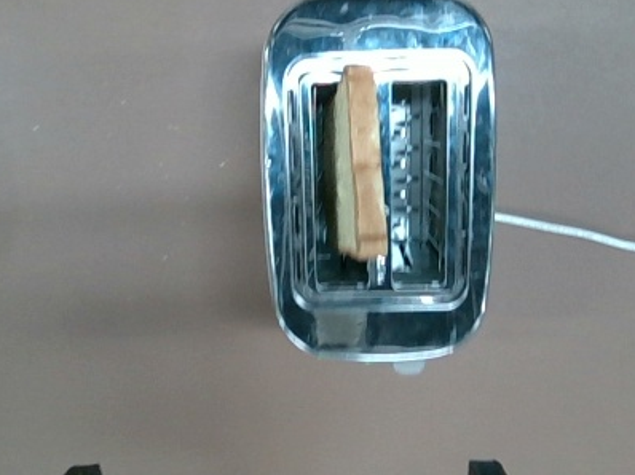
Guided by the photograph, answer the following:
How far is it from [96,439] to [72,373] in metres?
0.08

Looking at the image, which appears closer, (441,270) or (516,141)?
(441,270)

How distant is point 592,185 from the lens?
1.876 ft

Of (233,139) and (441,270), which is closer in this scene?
(441,270)

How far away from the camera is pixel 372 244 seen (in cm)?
36.0

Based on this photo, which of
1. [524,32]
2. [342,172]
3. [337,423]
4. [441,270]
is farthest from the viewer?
[337,423]

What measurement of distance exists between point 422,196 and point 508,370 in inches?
9.04

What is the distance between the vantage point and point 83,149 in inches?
23.31

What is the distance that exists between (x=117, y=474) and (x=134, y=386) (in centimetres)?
10.5

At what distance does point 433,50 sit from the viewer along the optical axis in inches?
15.14

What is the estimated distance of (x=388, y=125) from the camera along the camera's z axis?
399mm

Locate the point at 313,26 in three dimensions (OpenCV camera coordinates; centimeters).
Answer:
(-0.2, -13.1, 38.6)

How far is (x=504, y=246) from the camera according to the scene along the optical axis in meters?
0.59

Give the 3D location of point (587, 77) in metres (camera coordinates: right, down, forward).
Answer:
(0.244, -0.145, 0.554)

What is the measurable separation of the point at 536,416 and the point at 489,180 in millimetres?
325

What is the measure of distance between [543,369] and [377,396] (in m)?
0.17

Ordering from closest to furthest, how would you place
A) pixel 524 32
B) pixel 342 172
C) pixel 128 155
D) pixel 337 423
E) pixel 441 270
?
pixel 342 172
pixel 441 270
pixel 524 32
pixel 128 155
pixel 337 423

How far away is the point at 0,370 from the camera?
0.64 meters

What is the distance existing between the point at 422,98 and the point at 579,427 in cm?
38.6

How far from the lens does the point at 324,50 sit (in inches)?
15.24

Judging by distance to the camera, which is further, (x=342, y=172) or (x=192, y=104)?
(x=192, y=104)

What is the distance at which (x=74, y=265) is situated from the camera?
0.61m

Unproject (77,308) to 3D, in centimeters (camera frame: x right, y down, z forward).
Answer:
(-24.2, 7.2, 62.4)
